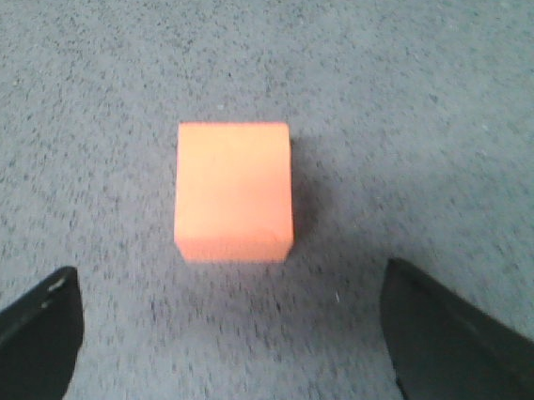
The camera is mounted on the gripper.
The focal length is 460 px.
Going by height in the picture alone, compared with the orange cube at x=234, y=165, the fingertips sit lower.
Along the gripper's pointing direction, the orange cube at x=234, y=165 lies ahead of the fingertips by 12.7 cm.
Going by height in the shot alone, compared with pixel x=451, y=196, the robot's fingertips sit lower.
